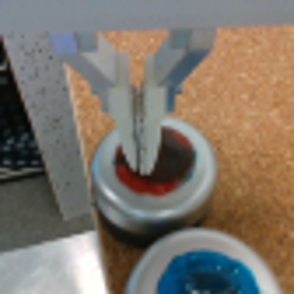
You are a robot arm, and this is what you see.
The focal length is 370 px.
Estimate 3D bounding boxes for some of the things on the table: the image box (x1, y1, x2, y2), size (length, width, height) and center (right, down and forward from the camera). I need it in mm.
- silver metal container: [91, 119, 217, 242], [66, 57, 39], [4, 23, 204] mm

